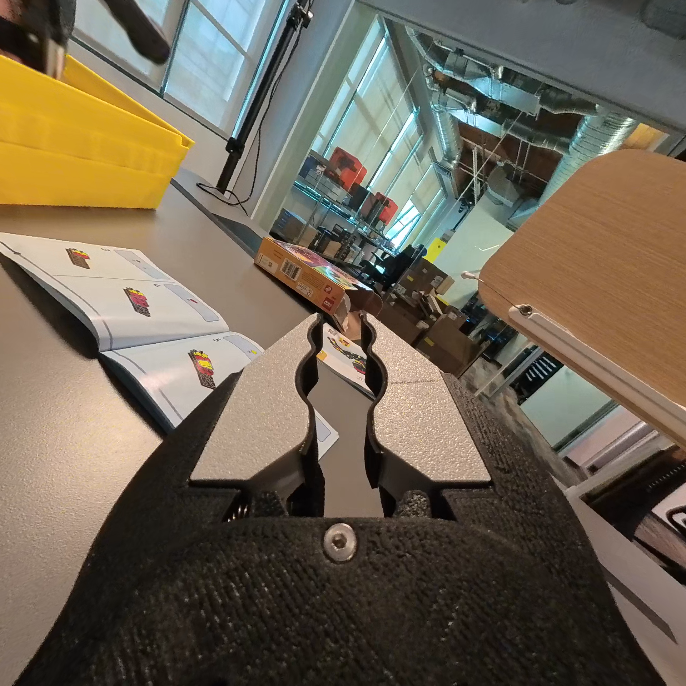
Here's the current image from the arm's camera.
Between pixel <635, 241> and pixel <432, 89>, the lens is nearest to pixel <635, 241>.
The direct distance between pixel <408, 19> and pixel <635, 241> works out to 11.4 ft.
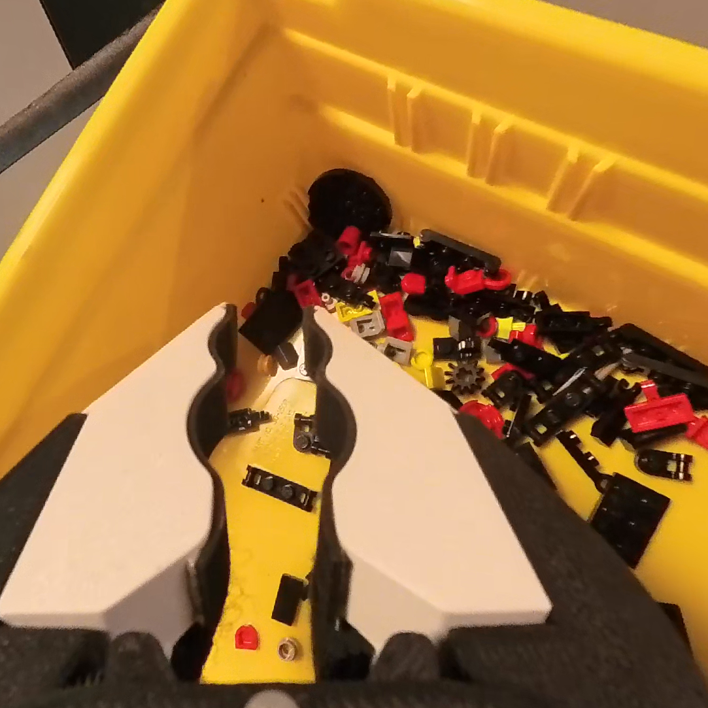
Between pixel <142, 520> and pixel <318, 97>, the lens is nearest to pixel <142, 520>.
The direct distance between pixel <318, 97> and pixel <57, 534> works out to 0.5 ft.
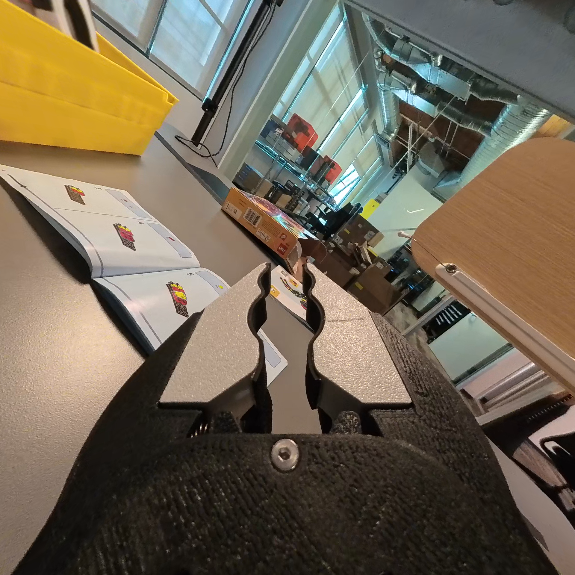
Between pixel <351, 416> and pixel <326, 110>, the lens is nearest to pixel <351, 416>.
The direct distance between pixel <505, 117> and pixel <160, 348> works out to 14.5 ft.
